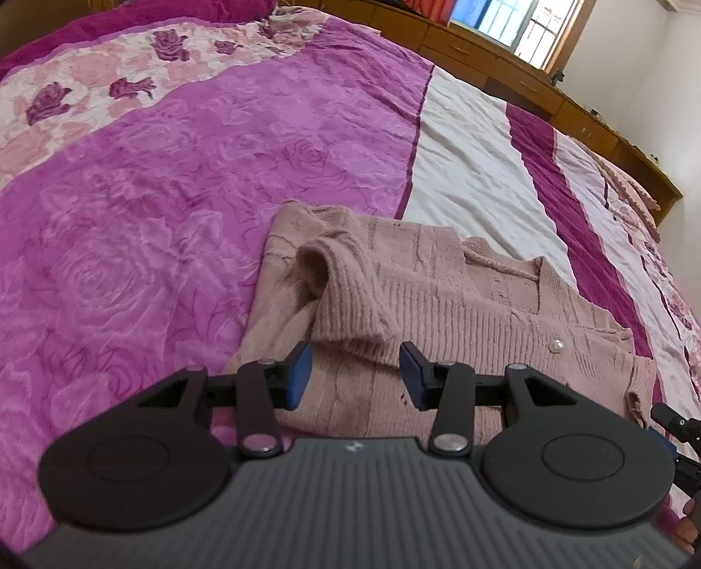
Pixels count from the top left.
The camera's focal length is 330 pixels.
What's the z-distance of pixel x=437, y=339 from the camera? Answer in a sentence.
It's roughly 9.3 in from the lens.
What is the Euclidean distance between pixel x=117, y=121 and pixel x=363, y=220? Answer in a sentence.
I'd say 14.3 in.
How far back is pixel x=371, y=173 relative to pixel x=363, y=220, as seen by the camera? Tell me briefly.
Approximately 3.6 in.
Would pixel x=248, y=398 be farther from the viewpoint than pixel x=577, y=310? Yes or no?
no
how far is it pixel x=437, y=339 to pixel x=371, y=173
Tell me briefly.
~10.0 in
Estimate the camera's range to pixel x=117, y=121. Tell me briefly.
12.6 in, roughly.
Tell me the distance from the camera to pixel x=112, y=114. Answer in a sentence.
Pixel x=112, y=114 sits about 12.8 in away.
